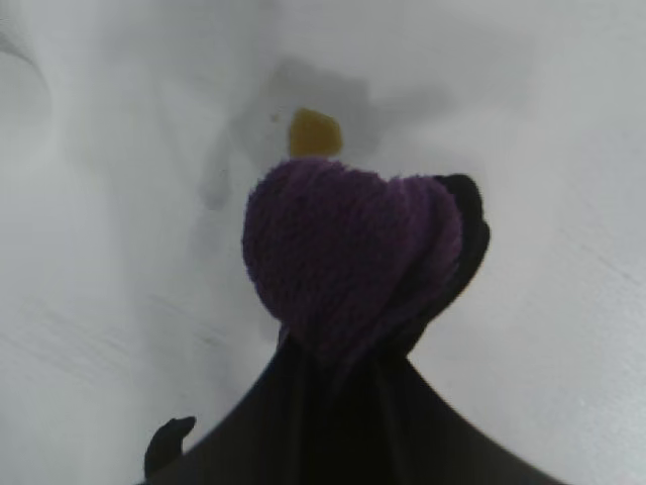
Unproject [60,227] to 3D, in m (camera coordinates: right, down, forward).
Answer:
(-0.135, -0.001, 0.265)

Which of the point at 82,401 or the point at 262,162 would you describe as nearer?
the point at 262,162

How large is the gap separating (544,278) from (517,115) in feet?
0.212

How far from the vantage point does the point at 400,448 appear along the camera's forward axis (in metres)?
0.071

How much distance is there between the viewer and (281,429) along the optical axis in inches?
3.00

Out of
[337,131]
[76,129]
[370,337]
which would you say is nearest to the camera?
[370,337]

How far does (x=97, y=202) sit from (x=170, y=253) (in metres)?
0.046

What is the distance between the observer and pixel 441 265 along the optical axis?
0.366 feet

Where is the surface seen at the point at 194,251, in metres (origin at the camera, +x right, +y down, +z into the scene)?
(-0.063, 0.010, 0.246)

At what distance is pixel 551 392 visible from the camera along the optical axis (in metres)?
0.208

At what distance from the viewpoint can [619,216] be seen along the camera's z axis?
0.196 m

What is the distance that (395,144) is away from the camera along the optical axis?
0.216 m

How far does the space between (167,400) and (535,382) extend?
171 millimetres

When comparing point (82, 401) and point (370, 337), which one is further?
point (82, 401)

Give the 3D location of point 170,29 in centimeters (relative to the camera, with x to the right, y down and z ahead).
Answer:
(-7.1, -9.1, 23.8)

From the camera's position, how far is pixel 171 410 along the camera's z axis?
0.258 m

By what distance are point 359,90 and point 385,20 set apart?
2.9 centimetres

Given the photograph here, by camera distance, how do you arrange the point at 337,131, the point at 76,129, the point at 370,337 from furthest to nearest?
the point at 76,129
the point at 337,131
the point at 370,337

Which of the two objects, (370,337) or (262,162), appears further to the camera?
(262,162)

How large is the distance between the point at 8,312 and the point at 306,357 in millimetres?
244

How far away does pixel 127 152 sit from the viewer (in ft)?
0.821

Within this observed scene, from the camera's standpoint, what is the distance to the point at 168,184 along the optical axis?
0.246 m

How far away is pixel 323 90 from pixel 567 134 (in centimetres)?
9.9
